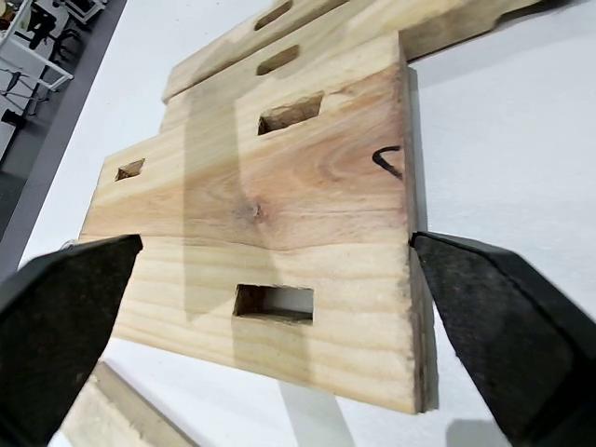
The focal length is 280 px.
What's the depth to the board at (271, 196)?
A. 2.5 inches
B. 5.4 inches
B. 5.4 inches
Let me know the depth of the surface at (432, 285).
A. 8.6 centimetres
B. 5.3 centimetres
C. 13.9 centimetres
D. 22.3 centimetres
A. 8.6 centimetres
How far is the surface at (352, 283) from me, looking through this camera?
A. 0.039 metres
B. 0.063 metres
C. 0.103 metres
C. 0.103 metres
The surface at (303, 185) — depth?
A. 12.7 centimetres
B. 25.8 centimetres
A. 12.7 centimetres
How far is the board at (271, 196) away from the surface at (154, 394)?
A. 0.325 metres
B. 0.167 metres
B. 0.167 metres
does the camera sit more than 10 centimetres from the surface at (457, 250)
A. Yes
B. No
B. No
